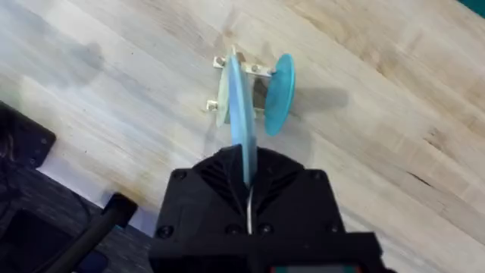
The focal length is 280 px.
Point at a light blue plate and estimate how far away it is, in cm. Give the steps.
Location: (280, 95)
Edge pixels: (271, 135), (289, 54)
Apparent span = sqrt((289 - 271)^2 + (135 - 54)^2) = 83 px
True span ≈ 10.9 cm
Distance from the camera = focal length * true span / apparent span = 280 * 10.9 / 83 = 36.8 cm
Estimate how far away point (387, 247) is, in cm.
49.7
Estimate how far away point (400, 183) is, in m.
0.48
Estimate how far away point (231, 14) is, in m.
0.43
